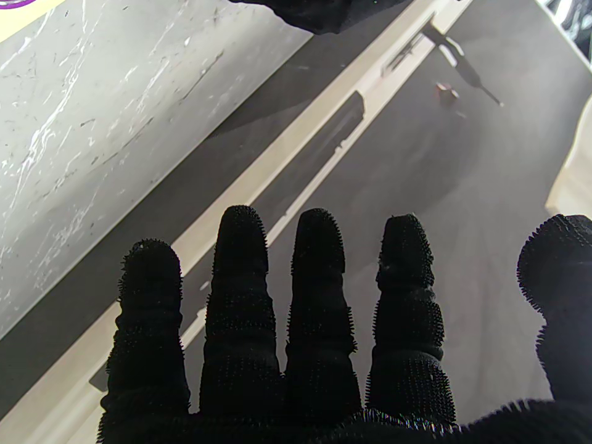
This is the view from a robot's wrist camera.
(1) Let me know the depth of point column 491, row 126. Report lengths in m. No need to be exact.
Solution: 0.74 m
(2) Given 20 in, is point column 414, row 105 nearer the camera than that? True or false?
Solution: false
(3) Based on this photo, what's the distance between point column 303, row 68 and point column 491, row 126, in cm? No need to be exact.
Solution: 45 cm
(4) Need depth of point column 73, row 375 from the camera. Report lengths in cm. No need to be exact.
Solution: 38 cm
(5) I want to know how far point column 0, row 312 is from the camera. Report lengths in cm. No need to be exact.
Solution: 33 cm
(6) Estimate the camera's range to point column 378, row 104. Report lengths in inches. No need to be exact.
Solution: 25 in
